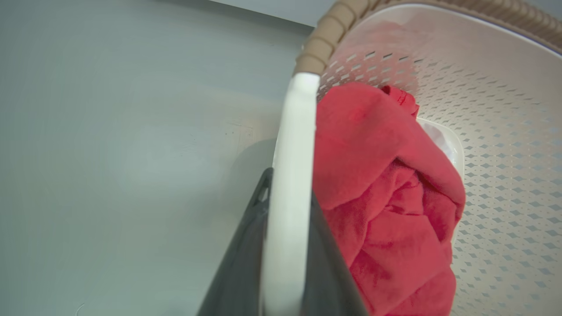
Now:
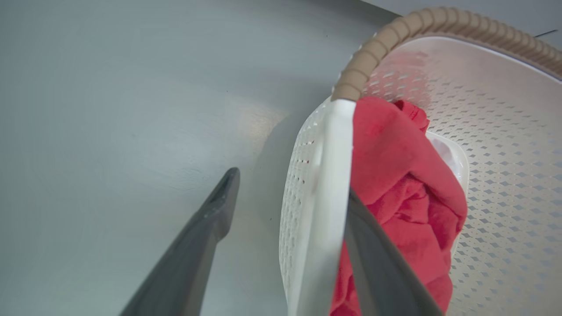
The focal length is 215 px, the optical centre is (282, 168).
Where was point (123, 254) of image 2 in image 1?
[106, 268]
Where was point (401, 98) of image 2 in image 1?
[387, 84]
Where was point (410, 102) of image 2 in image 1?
[397, 87]
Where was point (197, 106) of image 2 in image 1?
[175, 107]
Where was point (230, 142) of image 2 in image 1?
[213, 143]
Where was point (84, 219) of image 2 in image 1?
[62, 234]
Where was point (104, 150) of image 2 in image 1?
[78, 159]
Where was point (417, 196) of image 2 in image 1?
[409, 185]
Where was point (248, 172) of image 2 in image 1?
[234, 173]
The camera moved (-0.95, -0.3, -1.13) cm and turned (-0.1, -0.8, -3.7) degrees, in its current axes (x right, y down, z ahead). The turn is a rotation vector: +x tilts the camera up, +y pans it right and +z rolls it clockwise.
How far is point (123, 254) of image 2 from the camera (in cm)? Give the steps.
Same point in image 1: (106, 268)
Lens distortion: too large to triangulate
Depth by eye ~ 20.7 cm
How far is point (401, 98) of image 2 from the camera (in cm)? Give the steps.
Same point in image 1: (387, 84)
Lens distortion: small
Without the rotation = (387, 84) rotated by (0.1, 0.8, 3.7) degrees = (396, 90)
Shift in y = 90 - 98 = -8 px, too small to triangulate
Depth by eye ~ 17.2 cm
